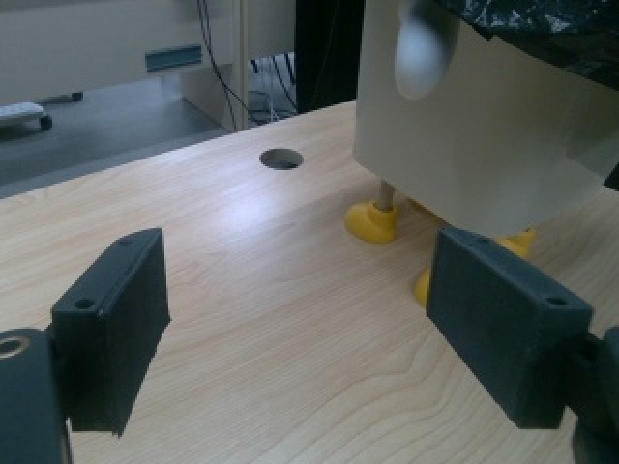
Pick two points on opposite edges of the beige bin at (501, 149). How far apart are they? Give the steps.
Physical size ~ 16.7 cm
Edge pixels: (360, 81), (597, 185)
Size in pixels = sqrt((597 - 360)**2 + (185 - 81)**2) = 259 px
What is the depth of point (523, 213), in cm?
24.3
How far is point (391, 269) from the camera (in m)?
0.336
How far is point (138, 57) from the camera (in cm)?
138.2
